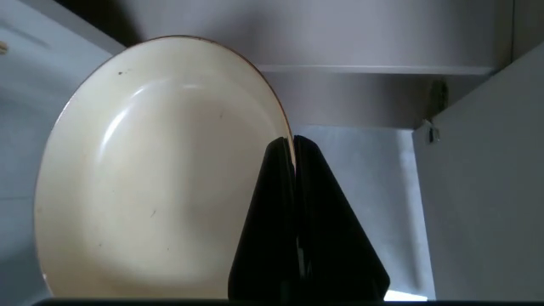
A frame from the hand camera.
- Would you say pixel (526, 210) or pixel (174, 203) is farther from the camera?
- It would be pixel (526, 210).
- Would you say pixel (525, 109) or pixel (185, 283) is farther from the camera?
- It would be pixel (525, 109).
- Would you say pixel (501, 65) or pixel (131, 118) is farther from the camera?
- It would be pixel (501, 65).
- Between pixel (501, 65) and pixel (525, 109), what's the distance? No need to be exact.
- approx 73 mm
